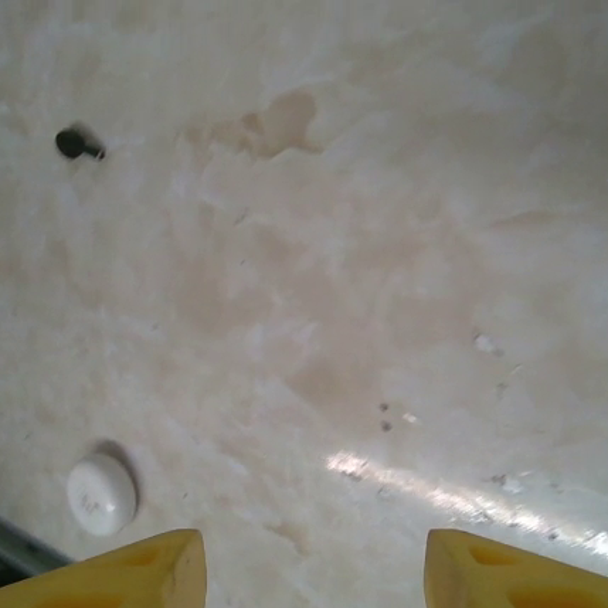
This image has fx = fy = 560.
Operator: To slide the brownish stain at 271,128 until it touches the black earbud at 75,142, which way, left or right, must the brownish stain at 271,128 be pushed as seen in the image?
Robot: left
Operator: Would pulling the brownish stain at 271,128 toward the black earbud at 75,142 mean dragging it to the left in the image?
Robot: yes
